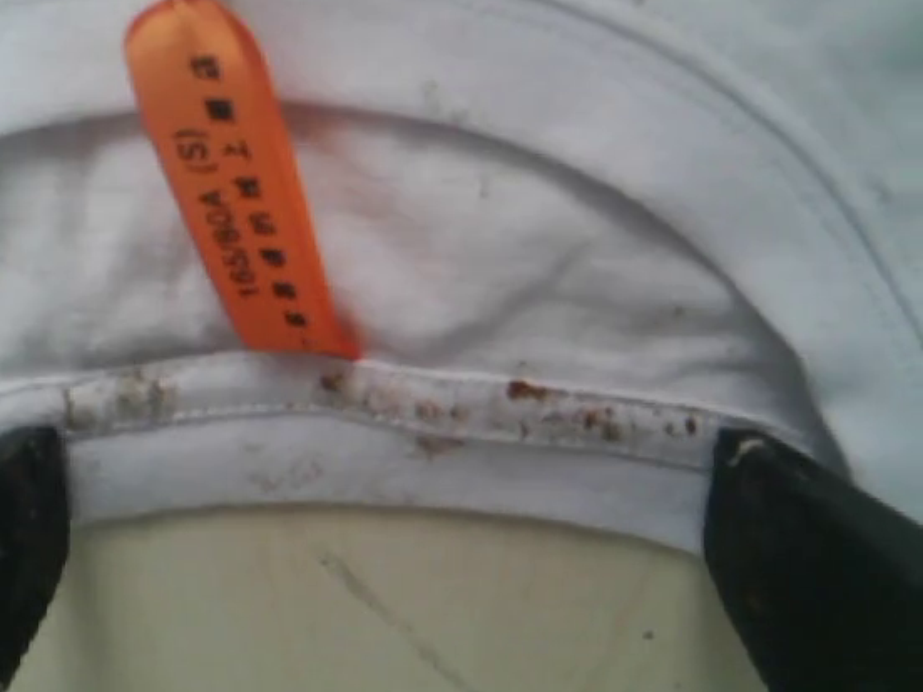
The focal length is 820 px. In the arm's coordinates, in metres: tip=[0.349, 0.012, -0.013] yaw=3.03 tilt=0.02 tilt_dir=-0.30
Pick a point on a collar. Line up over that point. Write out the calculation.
Collar: at (405, 423)
Spot straight below the gripper: (396, 484)
Offset right in the picture: about 0.001 m
Offset up in the picture: about 0.011 m
Picture right, in the arm's axes = (cos(yaw), sin(yaw)) = (cos(3.03), sin(3.03)) = (-0.994, 0.111)
Picture up, in the arm's axes = (-sin(yaw), cos(yaw)) = (-0.111, -0.994)
Move = offset right * picture right + offset up * picture up = 0.001 * (-0.994, 0.111) + 0.011 * (-0.111, -0.994) = (-0.002, -0.011) m
New position = tip + move = (0.349, 0.012) + (-0.002, -0.011) = (0.347, 0.001) m
Distance to move = sqrt((-0.002)^2 + (-0.011)^2) = 0.011 m
Lined up before moving (within 0.02 m)? 0.011 < 0.02, so yes
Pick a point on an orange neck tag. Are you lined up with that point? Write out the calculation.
Orange neck tag: at (229, 171)
Spot straight below the gripper: (396, 484)
Offset right in the picture: about -0.020 m
Offset up in the picture: about 0.049 m
Picture right, in the arm's axes = (cos(yaw), sin(yaw)) = (cos(3.03), sin(3.03)) = (-0.994, 0.111)
Picture up, in the arm's axes = (-sin(yaw), cos(yaw)) = (-0.111, -0.994)
Move = offset right * picture right + offset up * picture up = -0.020 * (-0.994, 0.111) + 0.049 * (-0.111, -0.994) = (0.014, -0.051) m
New position = tip + move = (0.349, 0.012) + (0.014, -0.051) = (0.363, -0.039) m
Distance to move = sqrt(0.014^2 + (-0.051)^2) = 0.053 m
Lined up (within 0.02 m)? 0.053 >= 0.02, so no
